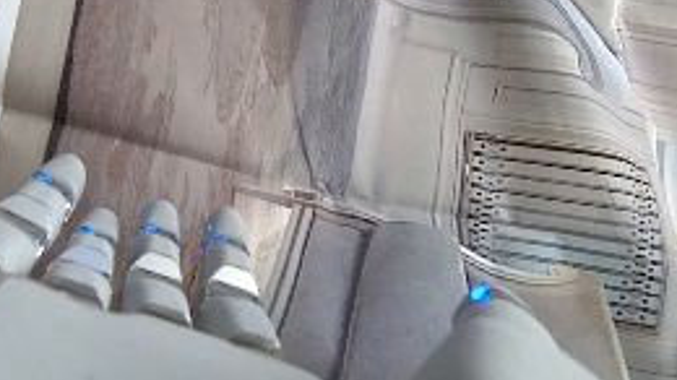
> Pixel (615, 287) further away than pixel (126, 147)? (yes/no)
yes
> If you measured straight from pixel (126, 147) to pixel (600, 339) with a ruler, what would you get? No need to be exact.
The vector from pixel (126, 147) to pixel (600, 339) has a length of 442 millimetres.
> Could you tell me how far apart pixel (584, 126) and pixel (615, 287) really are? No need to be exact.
The actual distance between pixel (584, 126) and pixel (615, 287) is close to 135 millimetres.
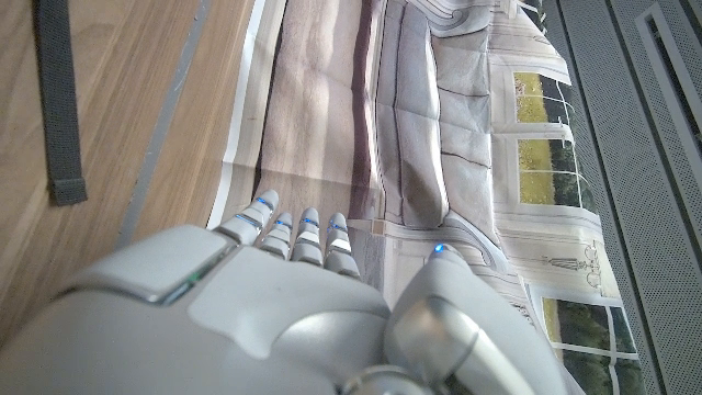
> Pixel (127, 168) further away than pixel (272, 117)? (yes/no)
no
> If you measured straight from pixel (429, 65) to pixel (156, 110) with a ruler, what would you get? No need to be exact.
The vector from pixel (429, 65) to pixel (156, 110) has a length of 647 millimetres.
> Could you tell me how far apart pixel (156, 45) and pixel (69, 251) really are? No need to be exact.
The actual distance between pixel (156, 45) and pixel (69, 251) is close to 168 millimetres.
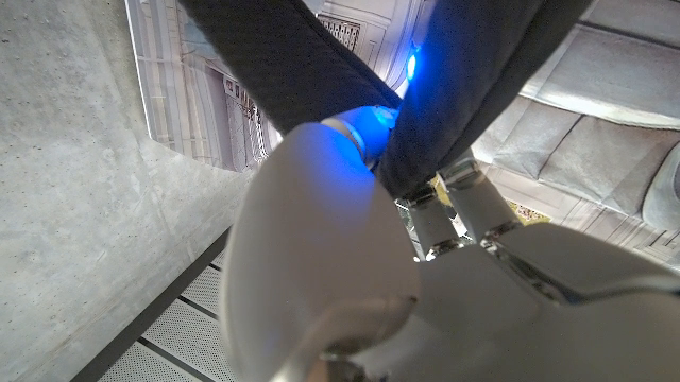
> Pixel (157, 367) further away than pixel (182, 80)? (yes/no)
yes
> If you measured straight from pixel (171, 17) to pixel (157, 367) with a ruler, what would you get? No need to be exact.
The vector from pixel (171, 17) to pixel (157, 367) has a length of 1177 millimetres.
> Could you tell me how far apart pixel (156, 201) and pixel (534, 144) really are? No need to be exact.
The actual distance between pixel (156, 201) and pixel (534, 144) is close to 1290 millimetres.
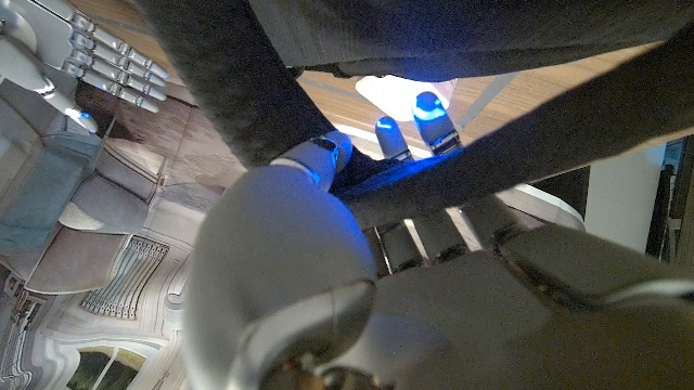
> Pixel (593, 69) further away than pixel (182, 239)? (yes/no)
no
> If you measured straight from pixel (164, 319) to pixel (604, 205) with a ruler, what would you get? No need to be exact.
The vector from pixel (164, 319) to pixel (604, 205) has a length of 1941 millimetres.
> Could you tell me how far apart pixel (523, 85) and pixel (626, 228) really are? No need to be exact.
The actual distance between pixel (523, 85) and pixel (626, 228) is close to 1570 millimetres.
